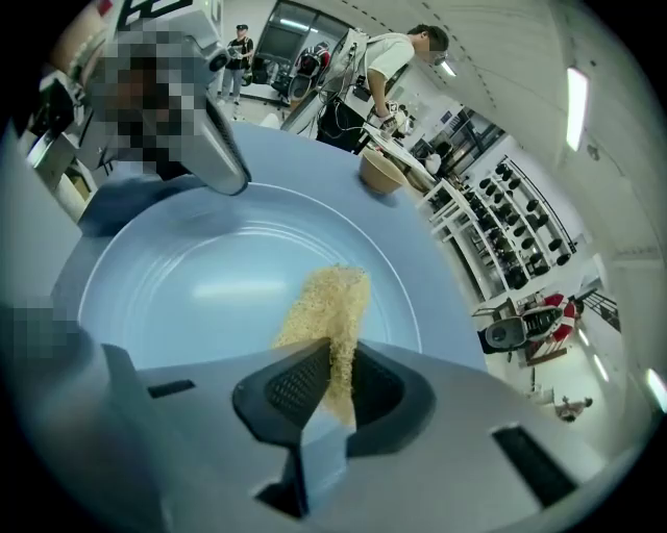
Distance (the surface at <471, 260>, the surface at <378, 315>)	3263 mm
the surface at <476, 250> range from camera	2849 mm
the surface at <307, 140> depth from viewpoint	303 mm
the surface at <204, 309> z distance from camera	90 mm
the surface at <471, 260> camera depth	2370 mm
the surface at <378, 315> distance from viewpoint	148 mm
